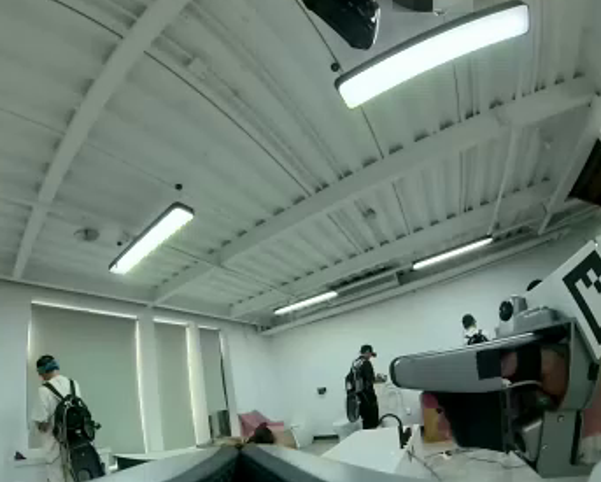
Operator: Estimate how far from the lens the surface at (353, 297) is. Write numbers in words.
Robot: Four hundred seventy-seven centimetres
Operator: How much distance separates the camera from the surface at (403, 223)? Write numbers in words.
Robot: Three hundred forty-three centimetres
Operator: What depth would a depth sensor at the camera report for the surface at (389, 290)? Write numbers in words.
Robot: Four hundred sixty-nine centimetres
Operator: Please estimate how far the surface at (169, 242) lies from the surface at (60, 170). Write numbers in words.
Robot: One hundred thirty-seven centimetres
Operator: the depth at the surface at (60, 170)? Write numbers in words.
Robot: One hundred twenty-nine centimetres
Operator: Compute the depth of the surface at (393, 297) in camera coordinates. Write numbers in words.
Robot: Four hundred ninety-one centimetres
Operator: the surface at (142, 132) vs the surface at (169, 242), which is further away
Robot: The surface at (169, 242)
